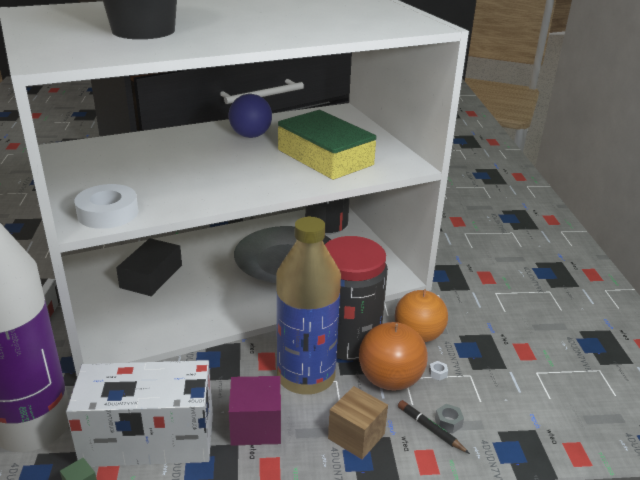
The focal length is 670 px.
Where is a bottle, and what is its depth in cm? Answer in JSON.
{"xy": [307, 312], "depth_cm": 67.7}
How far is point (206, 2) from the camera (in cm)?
80.6
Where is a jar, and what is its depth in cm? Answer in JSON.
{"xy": [358, 290], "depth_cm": 72.6}
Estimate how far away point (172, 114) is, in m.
1.034
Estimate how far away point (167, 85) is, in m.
1.008
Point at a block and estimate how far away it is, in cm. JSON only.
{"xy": [255, 410], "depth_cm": 65.2}
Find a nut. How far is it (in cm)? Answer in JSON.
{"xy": [452, 414], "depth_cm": 71.1}
